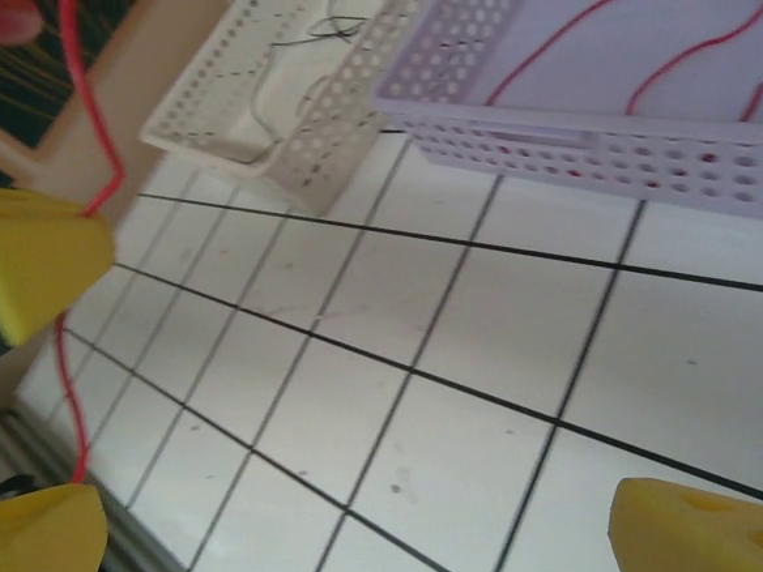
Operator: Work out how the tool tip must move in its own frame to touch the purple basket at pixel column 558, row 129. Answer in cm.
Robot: Measured from the fingertips in the gripper's frame, the purple basket at pixel column 558, row 129 lies 11.1 centimetres to the right, 4.1 centimetres up and 22.3 centimetres forward.
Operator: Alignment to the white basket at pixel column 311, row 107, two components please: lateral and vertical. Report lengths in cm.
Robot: Roughly 2.9 centimetres to the left and 4.0 centimetres up.
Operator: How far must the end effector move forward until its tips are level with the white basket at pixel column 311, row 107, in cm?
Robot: Approximately 37.0 centimetres.
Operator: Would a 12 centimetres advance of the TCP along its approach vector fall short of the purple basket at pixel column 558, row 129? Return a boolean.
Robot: True
